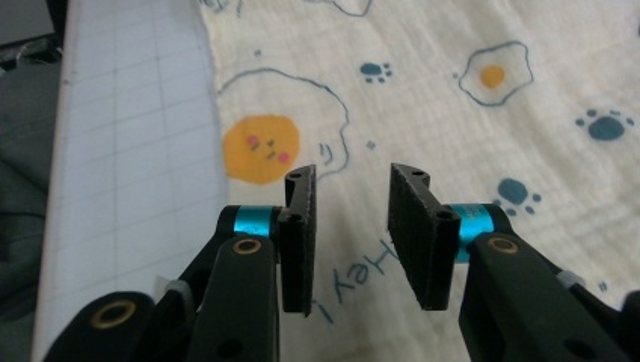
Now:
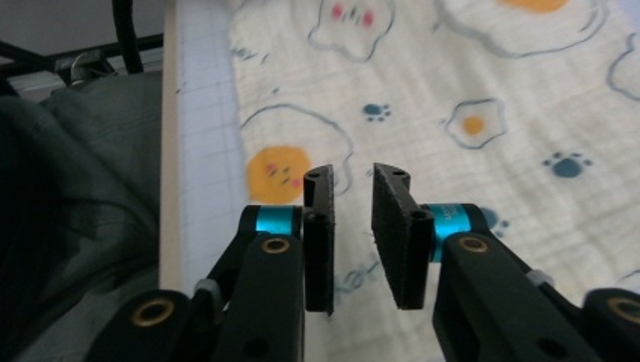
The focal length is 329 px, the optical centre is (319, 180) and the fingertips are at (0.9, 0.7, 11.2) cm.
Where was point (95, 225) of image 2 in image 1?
[8, 241]
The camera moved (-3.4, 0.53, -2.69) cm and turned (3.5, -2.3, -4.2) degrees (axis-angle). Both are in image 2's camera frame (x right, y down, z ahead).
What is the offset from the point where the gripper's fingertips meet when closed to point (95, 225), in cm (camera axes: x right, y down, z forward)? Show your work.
In image 1: (8, 241)
Lens distortion: small
Corrected for the turn = (8, 241) rotated by (-3.5, 2.3, 4.2) degrees = (25, 237)
Disparity in x = 25 − 95 = -70 px
Pixels from centre = 25 − 319 = -294 px
Depth = (focal length × move right − pixels from centre × move ahead) ÷ disparity = (329 × (-3.4) − (-294) × (-2.69)) ÷ (-70) = (-1118.6 − 790.86) ÷ (-70) = -1909.46 ÷ (-70) = 27.3 cm
Right of the camera = (x − centre x) × depth ÷ focal length = (95 − 319) × 27.3 ÷ 329 = -18.6 cm
Down from the camera = (y − centre y) × depth ÷ focal length = (225 − 180) × 27.3 ÷ 329 = 3.7 cm
Offset = (right, down, depth) − fingertips = (-18.6, 3.7, 27.3) − (0.9, 0.7, 11.2) = (-19.5, 3.0, 16.1) cm
Between the fingers? no
